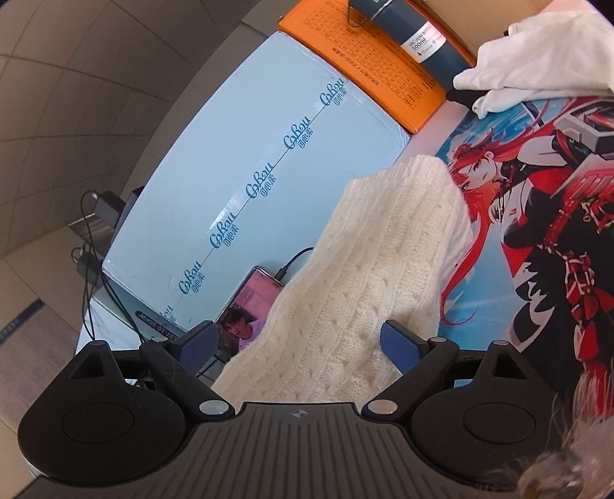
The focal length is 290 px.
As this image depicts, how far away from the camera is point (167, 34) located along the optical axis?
202.5cm

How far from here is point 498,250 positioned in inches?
6.02

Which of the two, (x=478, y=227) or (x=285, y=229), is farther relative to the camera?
(x=285, y=229)

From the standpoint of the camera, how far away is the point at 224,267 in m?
0.409

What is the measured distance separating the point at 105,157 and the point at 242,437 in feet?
12.436

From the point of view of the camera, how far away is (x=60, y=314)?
1990 millimetres

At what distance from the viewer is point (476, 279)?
0.519 ft

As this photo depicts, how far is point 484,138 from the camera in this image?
23.0 centimetres

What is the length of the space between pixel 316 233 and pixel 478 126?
267 mm

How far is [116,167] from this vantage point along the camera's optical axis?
323.3cm

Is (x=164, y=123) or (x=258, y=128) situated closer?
(x=258, y=128)

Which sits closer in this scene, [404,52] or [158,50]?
[404,52]

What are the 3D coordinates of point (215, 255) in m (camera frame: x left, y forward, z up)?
(0.119, 0.404, 0.001)

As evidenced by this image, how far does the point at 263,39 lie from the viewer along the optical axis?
10.246ft

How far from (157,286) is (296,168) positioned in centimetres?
27.2

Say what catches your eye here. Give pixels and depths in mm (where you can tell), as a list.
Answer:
- cream cable-knit sweater [368, 268]
- printed desk mat [537, 230]: 129 mm

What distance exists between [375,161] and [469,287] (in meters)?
0.300

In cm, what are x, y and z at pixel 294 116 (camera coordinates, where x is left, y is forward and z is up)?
(0.5, 37.8, 20.1)
